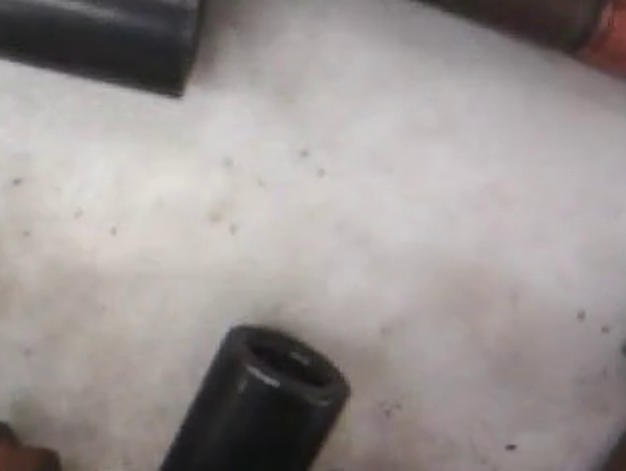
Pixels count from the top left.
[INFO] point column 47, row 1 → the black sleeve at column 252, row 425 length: 2.2 inches
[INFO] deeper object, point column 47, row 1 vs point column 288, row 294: point column 288, row 294
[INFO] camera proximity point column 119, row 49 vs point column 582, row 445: point column 119, row 49
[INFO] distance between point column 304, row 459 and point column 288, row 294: 0.9 inches
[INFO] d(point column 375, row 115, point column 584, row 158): 1.1 inches
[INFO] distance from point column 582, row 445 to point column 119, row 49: 3.3 inches
